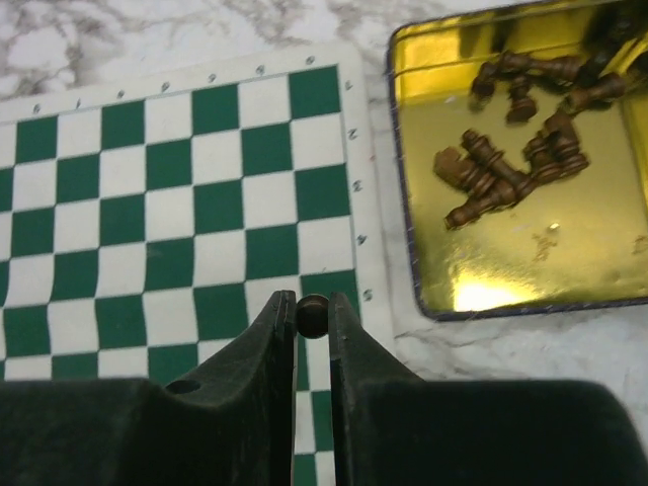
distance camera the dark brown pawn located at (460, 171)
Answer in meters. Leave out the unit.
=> 0.269
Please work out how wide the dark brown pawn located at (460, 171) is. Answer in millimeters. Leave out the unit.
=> 19
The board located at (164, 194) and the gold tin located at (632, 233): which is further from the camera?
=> board
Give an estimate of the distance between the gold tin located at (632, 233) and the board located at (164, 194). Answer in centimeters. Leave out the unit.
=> 30.8
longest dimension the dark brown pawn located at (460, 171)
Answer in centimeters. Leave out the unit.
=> 3.8
